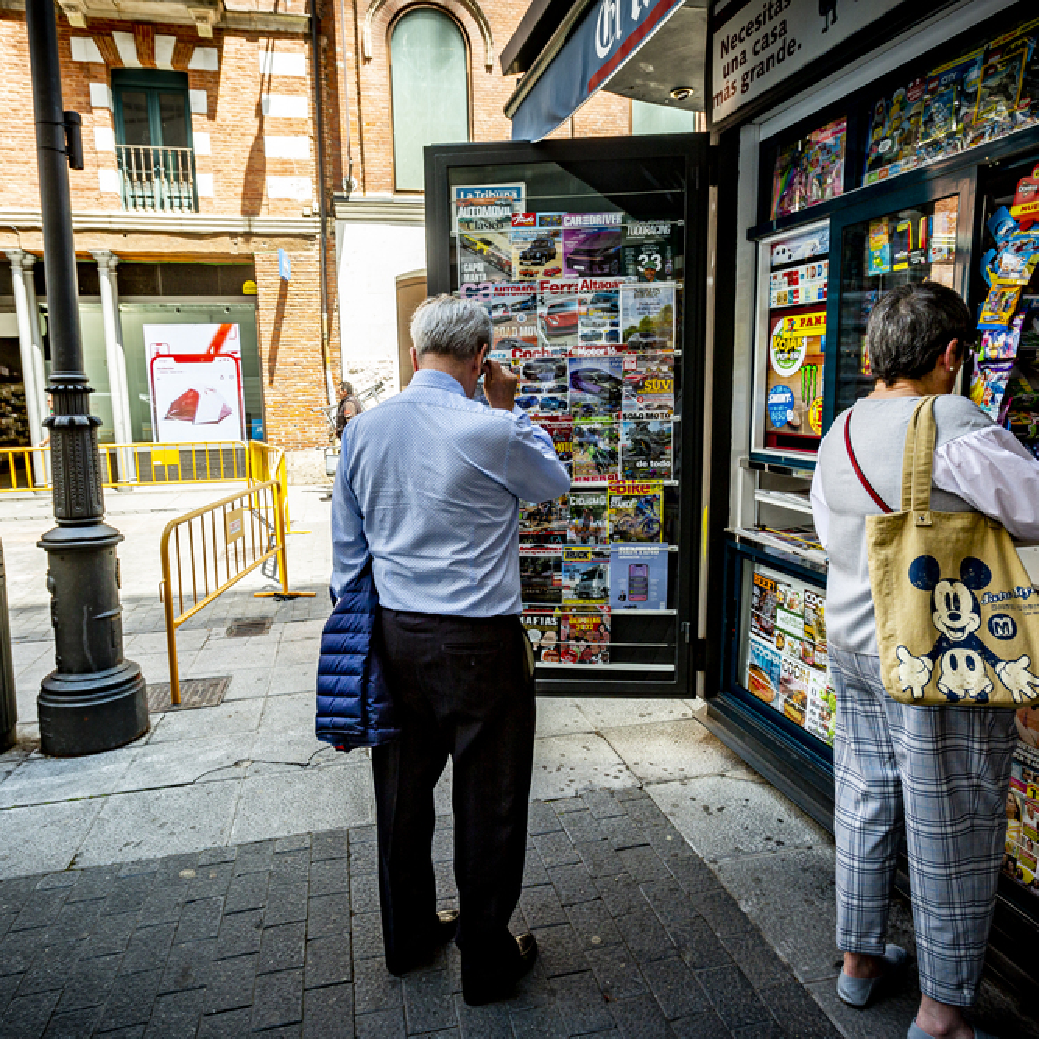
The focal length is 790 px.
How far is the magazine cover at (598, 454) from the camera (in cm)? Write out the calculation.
Endpoints: (595, 419), (595, 481)
True size ~ 35.5 cm
Size in the image = 481 - 419 = 62 px
Distance from the camera = focal length * true size / size in the image = 790 * 35.5 / 62 = 452.3 cm
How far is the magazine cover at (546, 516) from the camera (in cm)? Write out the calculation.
Endpoints: (518, 517), (568, 517)
True size ~ 29.4 cm
Size in the image = 568 - 518 = 50 px
Distance from the camera = focal length * true size / size in the image = 790 * 29.4 / 50 = 464.5 cm
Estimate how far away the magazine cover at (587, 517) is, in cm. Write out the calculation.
Endpoints: (587, 491), (587, 544)
True size ~ 30.9 cm
Size in the image = 544 - 491 = 53 px
Distance from the camera = focal length * true size / size in the image = 790 * 30.9 / 53 = 460.6 cm
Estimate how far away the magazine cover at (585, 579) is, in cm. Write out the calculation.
Endpoints: (585, 546), (585, 604)
True size ~ 34.1 cm
Size in the image = 604 - 546 = 58 px
Distance from the camera = focal length * true size / size in the image = 790 * 34.1 / 58 = 464.5 cm
